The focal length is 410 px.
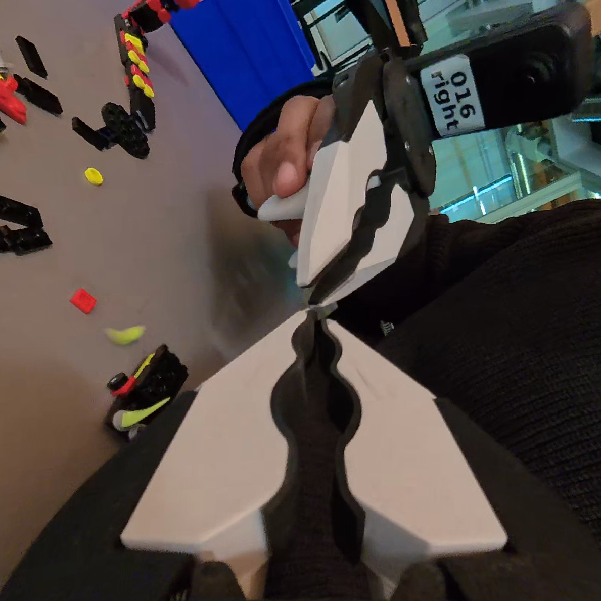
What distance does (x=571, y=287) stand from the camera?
270 millimetres

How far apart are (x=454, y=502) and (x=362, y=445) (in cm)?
2.0

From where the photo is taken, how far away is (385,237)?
0.650ft

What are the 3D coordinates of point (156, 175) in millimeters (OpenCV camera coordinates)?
(-90, -76, 284)

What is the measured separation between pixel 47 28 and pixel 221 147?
0.608 ft

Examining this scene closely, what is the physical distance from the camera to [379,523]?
63mm

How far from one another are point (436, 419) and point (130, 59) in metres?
0.323

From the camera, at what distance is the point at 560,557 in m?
0.055

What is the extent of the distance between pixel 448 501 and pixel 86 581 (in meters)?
0.058

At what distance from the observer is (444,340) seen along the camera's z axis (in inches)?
11.77

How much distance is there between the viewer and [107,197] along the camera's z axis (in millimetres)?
226

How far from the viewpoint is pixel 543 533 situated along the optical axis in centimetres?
5.9

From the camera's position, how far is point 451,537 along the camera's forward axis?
5.9 centimetres

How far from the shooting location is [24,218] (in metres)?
0.167

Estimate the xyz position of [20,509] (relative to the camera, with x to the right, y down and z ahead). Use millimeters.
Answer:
(-80, 62, 116)

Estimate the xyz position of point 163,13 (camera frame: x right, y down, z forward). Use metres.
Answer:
(-0.093, -0.196, 0.327)
